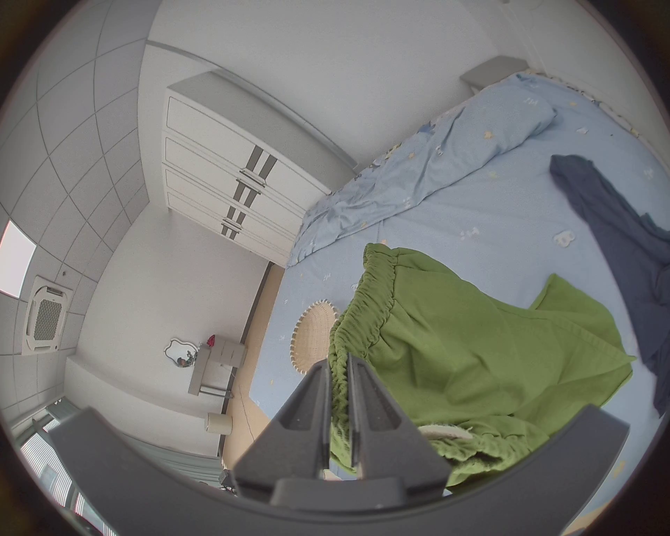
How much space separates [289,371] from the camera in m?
0.733

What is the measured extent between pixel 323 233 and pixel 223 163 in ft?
3.461

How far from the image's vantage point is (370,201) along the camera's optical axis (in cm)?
73.5

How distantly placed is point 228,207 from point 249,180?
1.641 feet

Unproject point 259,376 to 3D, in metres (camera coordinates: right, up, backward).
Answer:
(-0.437, -0.631, -0.919)

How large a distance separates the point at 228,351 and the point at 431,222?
10.451 ft

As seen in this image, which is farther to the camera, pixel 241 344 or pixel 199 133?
pixel 241 344

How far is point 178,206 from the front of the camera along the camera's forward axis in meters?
1.681

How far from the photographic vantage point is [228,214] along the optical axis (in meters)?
1.722

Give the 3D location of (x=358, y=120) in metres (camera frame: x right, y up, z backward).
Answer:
(0.192, 1.190, -1.199)

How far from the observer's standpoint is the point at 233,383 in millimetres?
2667

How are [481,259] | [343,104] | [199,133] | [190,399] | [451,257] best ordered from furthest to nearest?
[190,399]
[343,104]
[199,133]
[451,257]
[481,259]

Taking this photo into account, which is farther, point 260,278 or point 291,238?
point 260,278

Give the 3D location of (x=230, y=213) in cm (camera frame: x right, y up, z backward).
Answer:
(-109.4, 57.5, -169.7)

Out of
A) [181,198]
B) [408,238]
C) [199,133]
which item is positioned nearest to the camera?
[408,238]

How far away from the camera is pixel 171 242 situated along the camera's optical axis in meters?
2.446

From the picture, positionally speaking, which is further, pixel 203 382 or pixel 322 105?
pixel 203 382

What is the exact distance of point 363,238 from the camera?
75.9cm

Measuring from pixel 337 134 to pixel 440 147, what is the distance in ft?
3.769

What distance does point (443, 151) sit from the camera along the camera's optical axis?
1.649ft

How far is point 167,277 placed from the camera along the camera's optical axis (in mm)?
2334

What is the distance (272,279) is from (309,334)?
3052 mm

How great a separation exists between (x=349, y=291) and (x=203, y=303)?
3.071 meters
